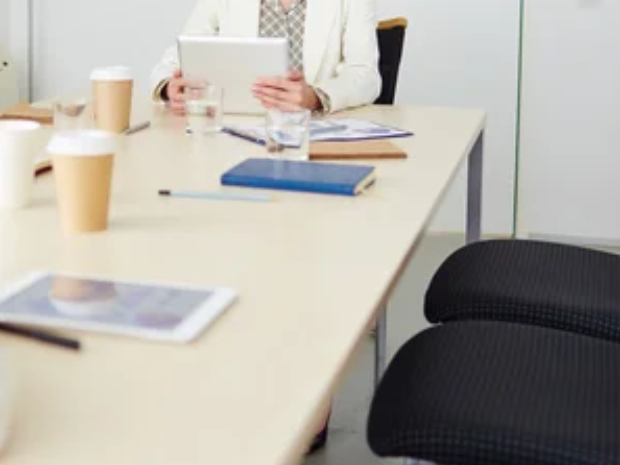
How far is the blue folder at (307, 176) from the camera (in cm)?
201.2
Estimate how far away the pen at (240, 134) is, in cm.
257.2
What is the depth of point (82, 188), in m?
1.66
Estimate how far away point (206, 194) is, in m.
1.93
